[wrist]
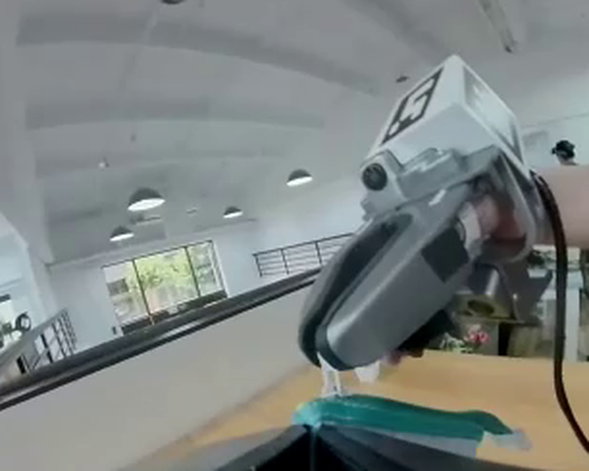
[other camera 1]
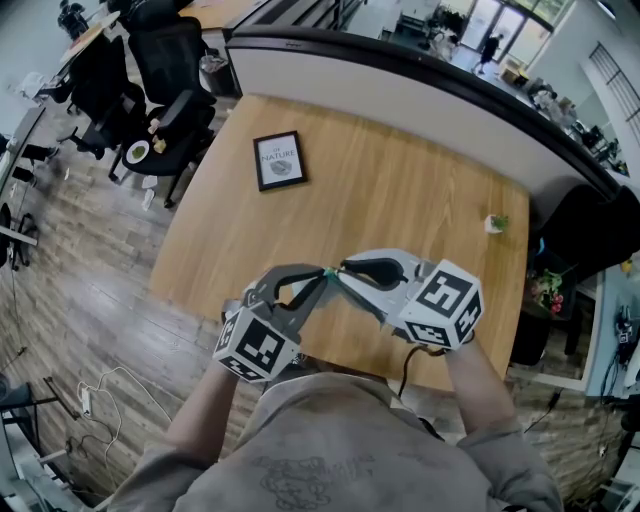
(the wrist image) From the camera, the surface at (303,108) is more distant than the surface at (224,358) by 4.82 m.
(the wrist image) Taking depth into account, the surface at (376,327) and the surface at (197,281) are 6.44 m apart.
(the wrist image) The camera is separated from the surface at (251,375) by 0.75 m.
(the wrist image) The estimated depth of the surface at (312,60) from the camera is 4.14 m.
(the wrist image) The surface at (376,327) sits 0.11 m from the camera.
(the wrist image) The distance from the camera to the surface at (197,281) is 6.10 m.
